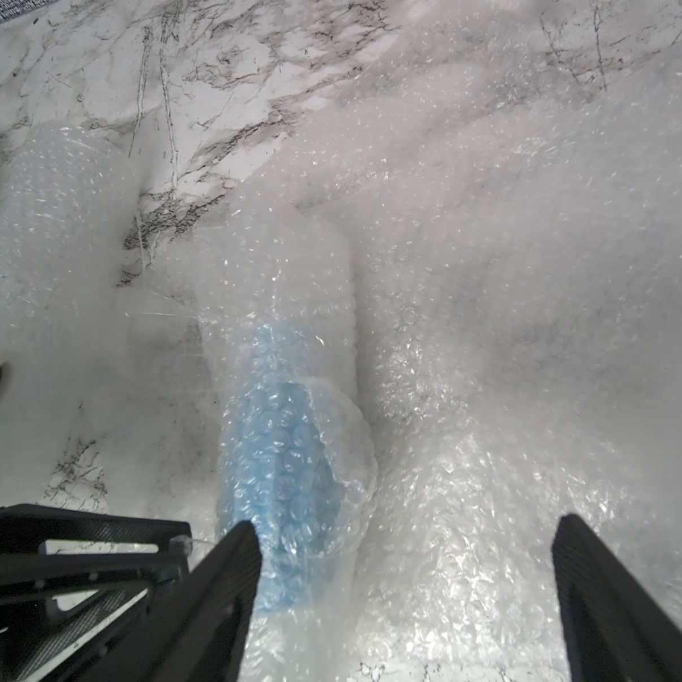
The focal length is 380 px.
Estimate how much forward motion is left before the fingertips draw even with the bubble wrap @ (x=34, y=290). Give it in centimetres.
18.1 cm
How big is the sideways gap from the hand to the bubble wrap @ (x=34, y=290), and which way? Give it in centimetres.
24.7 cm left
